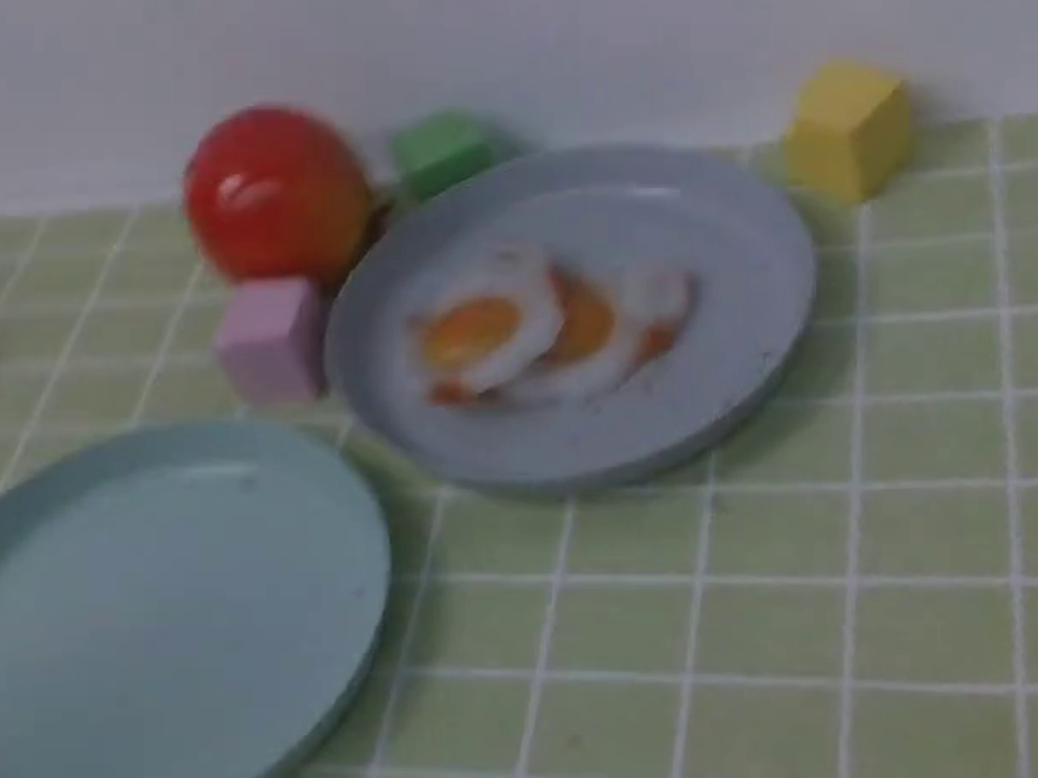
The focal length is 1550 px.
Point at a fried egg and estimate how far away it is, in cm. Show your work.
Pixel: (489, 325)
Endpoints: (429, 378), (552, 275)
Span in pixels = √((552 − 429)² + (378 − 275)²) = 160 px
Real span ≈ 6.3 cm
Distance = focal length × real span / span in pixels = 1550 × 6.3 / 160 = 61.0 cm
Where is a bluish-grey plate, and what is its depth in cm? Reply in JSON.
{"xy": [139, 616], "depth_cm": 55.5}
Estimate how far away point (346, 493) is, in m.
0.56
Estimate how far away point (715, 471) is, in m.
0.54
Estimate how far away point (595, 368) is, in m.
0.57
